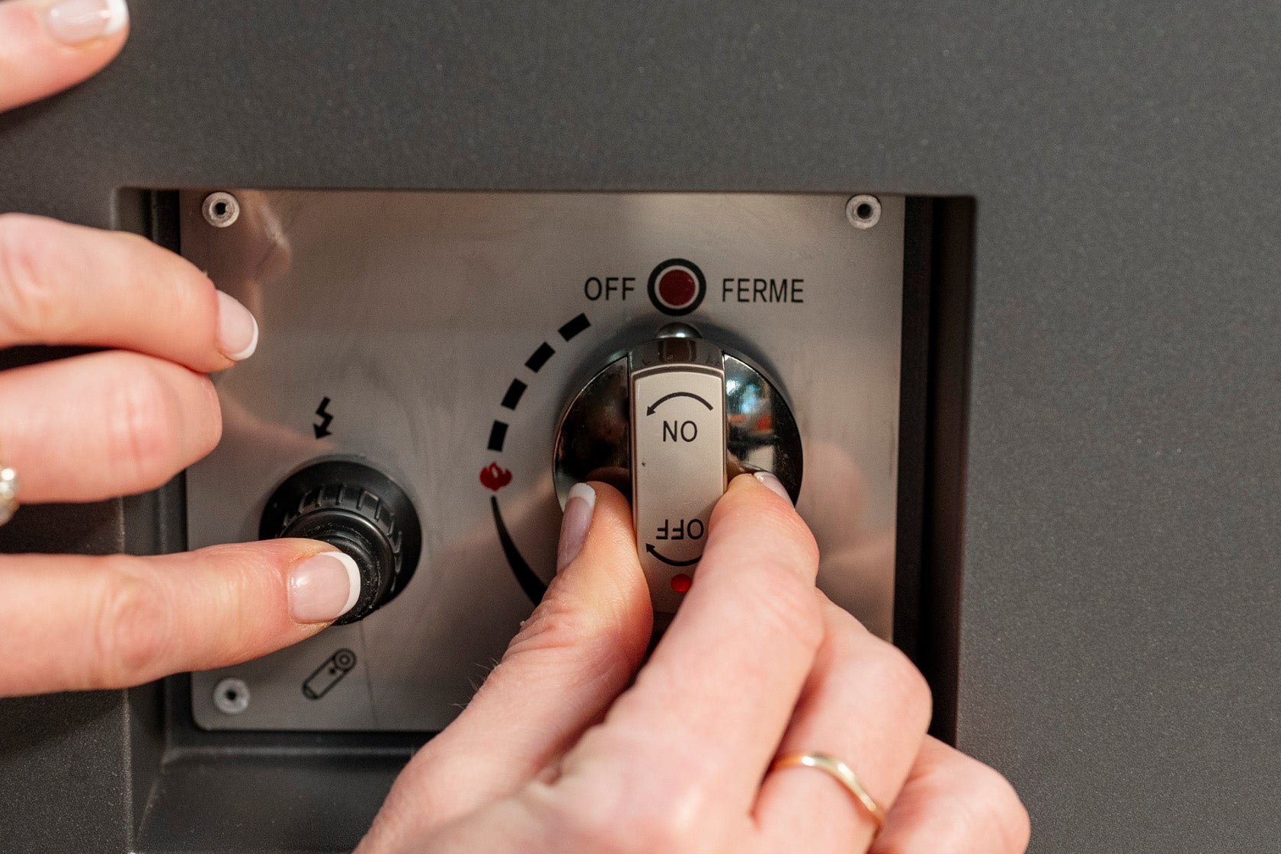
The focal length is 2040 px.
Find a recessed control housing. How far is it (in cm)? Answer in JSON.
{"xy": [497, 394], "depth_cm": 29.0}
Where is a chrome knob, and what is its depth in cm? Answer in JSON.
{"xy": [674, 445], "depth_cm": 27.1}
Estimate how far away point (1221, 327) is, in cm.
26.0
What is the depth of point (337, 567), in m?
0.275
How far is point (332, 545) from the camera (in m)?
0.279
